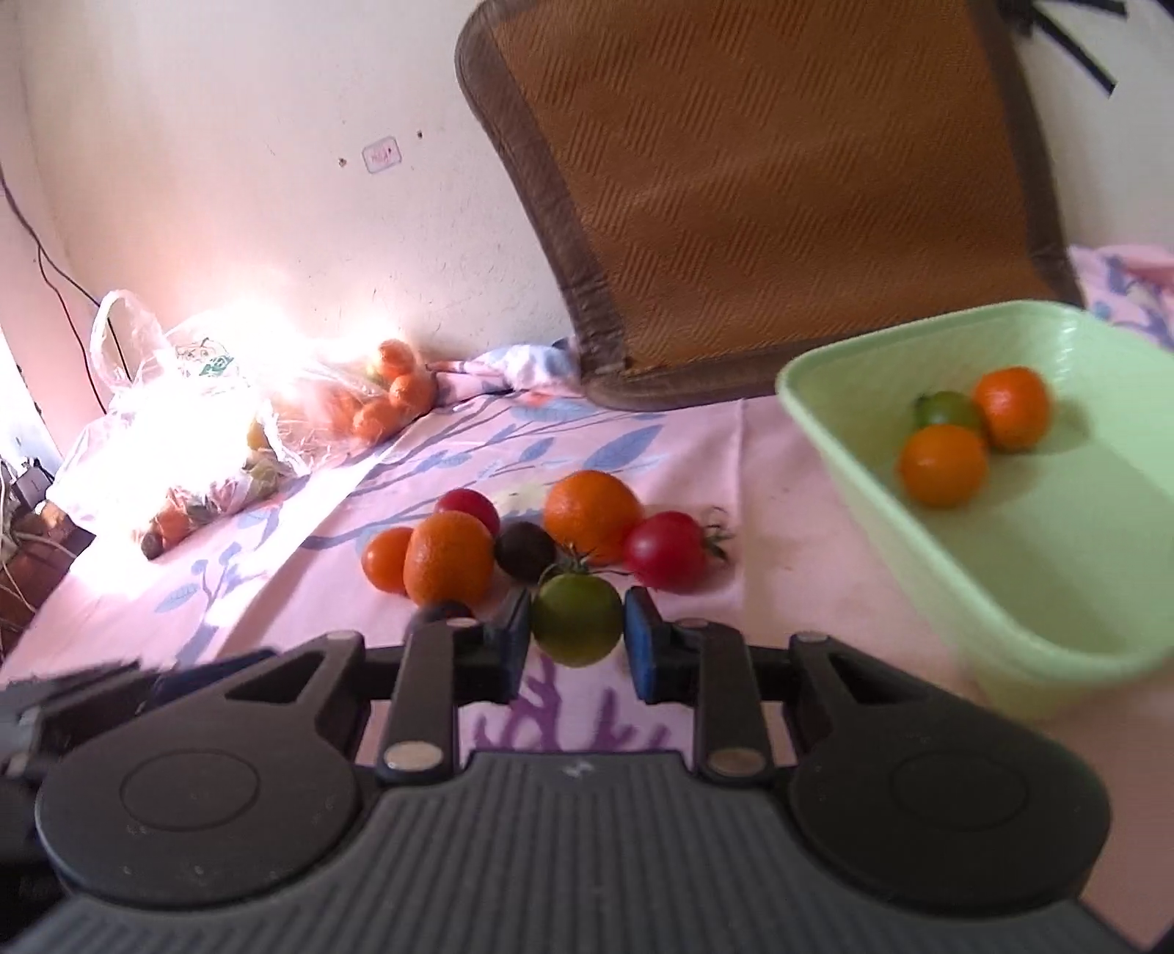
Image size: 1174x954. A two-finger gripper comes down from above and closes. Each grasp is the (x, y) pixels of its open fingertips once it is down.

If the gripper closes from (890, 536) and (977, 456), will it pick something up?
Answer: No

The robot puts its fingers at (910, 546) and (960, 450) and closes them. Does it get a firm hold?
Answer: No

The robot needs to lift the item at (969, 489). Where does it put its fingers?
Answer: [[861, 485], [1015, 489]]

